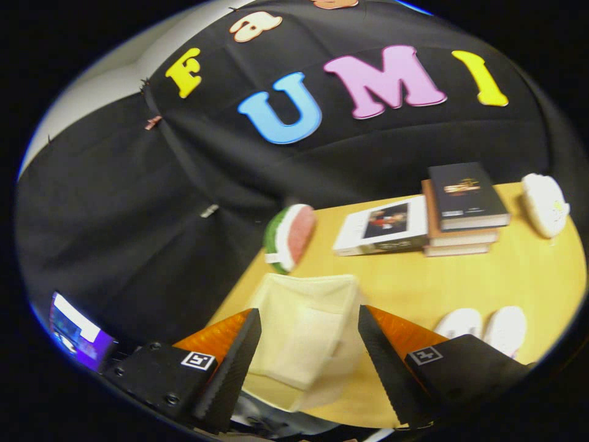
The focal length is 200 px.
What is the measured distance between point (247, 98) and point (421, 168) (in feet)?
2.44

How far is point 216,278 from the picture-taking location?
0.95m

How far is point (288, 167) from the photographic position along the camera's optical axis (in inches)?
32.38

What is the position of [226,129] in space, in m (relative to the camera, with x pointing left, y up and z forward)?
(0.313, 0.474, 0.791)

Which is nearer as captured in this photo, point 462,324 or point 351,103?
point 462,324

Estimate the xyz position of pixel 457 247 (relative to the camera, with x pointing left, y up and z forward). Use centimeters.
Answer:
(-35.8, -6.4, 33.5)

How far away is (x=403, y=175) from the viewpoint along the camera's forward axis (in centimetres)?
65.4

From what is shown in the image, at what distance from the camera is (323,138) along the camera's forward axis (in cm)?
69.3

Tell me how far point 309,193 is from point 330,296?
602mm

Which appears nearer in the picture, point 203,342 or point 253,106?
point 203,342

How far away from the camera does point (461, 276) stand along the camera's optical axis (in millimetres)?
300

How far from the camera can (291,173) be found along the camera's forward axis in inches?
32.73

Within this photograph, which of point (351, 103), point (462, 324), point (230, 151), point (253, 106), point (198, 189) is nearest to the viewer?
point (462, 324)

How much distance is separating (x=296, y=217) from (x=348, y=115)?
1.483 feet

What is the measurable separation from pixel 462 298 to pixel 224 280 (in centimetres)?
101.2

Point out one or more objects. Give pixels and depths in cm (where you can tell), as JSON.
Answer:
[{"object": "small square white-and-black fiducial marker", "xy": [198, 360], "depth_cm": 6.0}, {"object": "boxy black mounting block", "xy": [159, 374]}]

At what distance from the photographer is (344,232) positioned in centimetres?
57.9

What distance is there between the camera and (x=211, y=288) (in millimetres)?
912
